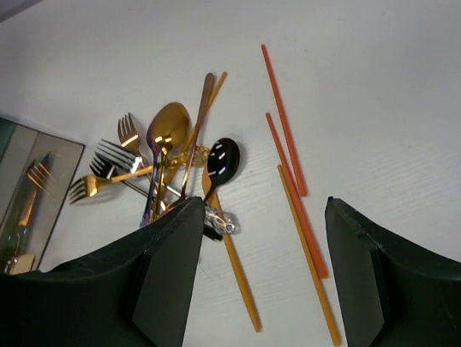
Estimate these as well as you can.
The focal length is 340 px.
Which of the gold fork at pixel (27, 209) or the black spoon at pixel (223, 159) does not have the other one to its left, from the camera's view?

the gold fork

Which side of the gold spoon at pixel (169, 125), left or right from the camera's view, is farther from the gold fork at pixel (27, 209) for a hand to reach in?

right

